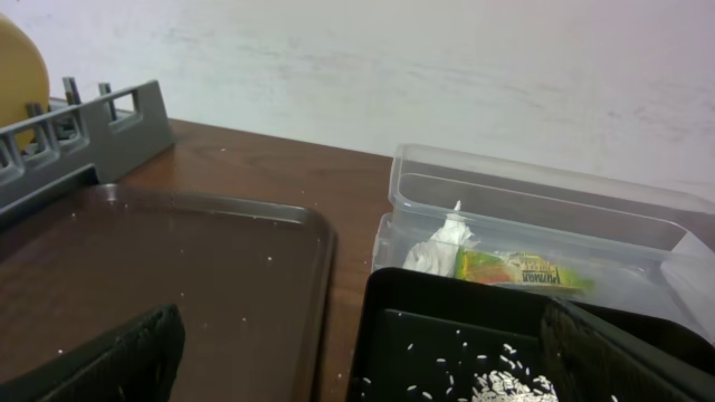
| point <375, 104> z distance from camera (cm) | 58.2 |
| dist point <87, 266> to point <602, 92> (cm) | 66.4 |
| point <444, 127> to point <375, 104> dist (cm) | 11.6 |
